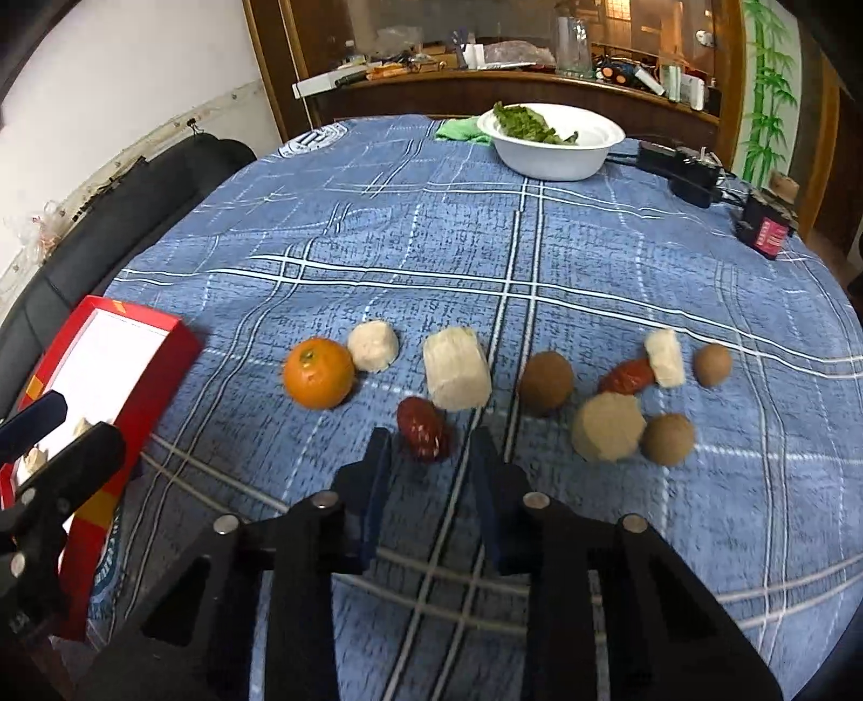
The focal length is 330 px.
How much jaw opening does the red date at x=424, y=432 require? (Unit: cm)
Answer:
1.6 centimeters
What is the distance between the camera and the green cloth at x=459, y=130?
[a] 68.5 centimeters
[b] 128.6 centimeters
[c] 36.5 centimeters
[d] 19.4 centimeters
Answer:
c
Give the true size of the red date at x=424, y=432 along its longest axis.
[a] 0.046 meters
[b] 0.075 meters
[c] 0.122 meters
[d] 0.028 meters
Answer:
d
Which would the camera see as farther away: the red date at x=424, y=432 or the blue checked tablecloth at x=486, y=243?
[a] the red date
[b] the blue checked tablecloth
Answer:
b
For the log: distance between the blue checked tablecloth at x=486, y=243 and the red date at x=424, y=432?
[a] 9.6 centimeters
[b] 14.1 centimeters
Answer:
b
